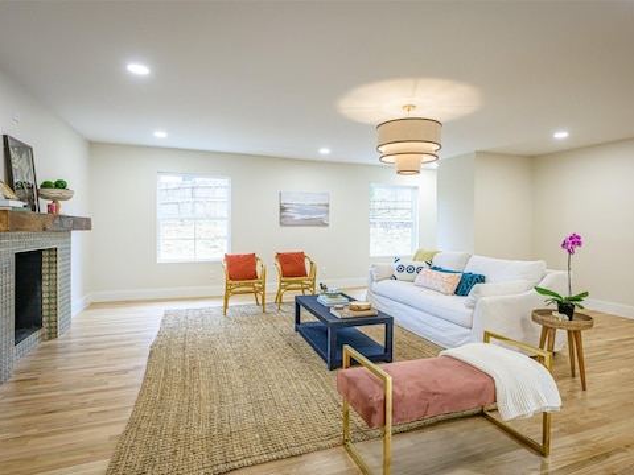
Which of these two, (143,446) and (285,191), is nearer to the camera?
(143,446)

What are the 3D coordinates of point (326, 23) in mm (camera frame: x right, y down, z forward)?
(70, -1317, 2289)

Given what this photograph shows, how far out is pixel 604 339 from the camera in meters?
3.83

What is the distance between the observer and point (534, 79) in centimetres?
298

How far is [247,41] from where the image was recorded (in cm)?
257

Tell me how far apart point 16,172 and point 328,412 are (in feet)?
11.0

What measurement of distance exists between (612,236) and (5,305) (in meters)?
6.94

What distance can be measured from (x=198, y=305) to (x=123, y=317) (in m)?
1.00

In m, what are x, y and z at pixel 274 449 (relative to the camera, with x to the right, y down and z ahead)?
(-0.22, 1.14, 2.03)

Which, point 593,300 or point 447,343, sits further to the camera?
point 593,300

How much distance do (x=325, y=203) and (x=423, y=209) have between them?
87.7 inches

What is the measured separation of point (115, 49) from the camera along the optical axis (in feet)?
9.07

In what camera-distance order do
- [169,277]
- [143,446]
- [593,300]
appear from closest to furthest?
[143,446] → [593,300] → [169,277]

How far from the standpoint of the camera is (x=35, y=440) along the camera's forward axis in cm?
223

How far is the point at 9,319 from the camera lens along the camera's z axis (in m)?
3.19

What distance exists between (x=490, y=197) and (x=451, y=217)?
747mm

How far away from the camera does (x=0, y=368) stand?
2994mm

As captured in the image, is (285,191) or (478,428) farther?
(285,191)

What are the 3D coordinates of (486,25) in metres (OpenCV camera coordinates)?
(1.05, -1.30, 2.21)

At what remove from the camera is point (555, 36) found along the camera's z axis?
227 cm

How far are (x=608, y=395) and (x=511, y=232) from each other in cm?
405

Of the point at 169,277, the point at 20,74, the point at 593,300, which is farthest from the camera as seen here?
the point at 169,277

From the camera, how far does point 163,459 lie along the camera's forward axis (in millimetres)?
1971
